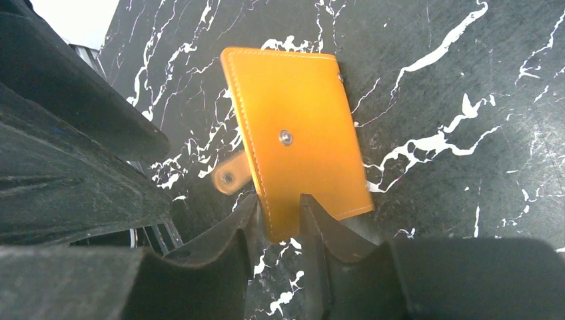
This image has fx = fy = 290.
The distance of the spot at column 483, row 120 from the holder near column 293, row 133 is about 10.1 centimeters.
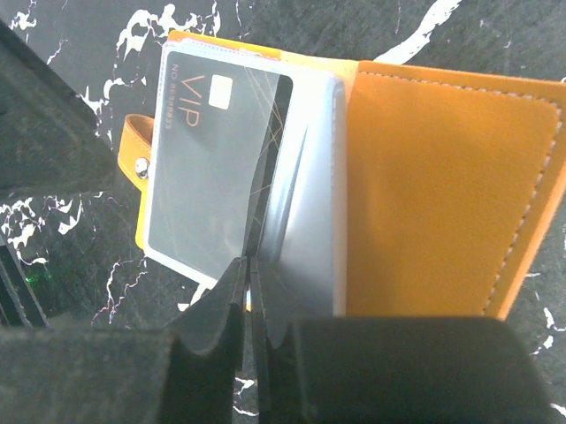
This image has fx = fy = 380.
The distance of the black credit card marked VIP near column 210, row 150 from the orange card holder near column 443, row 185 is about 8.7 centimeters.
